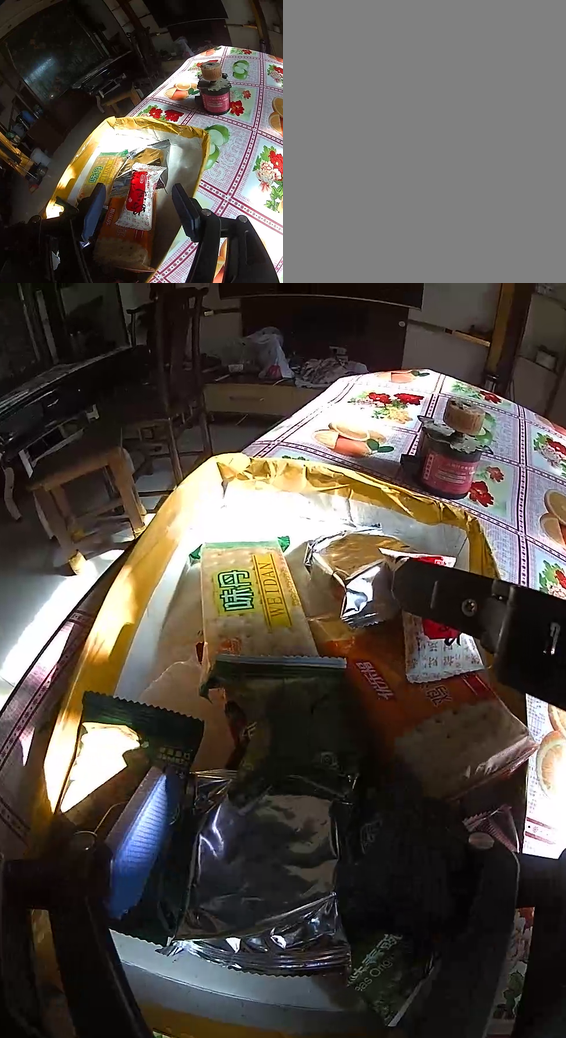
**Question:** Does the wooden cap seen at (211,71) sit beyond the 400 millimetres mark from the camera?
A. Yes B. No
**Answer:** B

**Question:** Between the orange cracker packet seen at (123,235) and the point at (194,217), which is at greater depth?
A. the point at (194,217) B. the orange cracker packet seen at (123,235)
**Answer:** B

**Question:** Which object has the greater depth, the small red-and-white packet seen at (140,196) or the yellow-rimmed tray seen at (153,124)?
A. the small red-and-white packet B. the yellow-rimmed tray
**Answer:** B

**Question:** Camera-wise, the point at (146,92) or the point at (157,239), which is closer?
A. the point at (157,239) B. the point at (146,92)
**Answer:** A

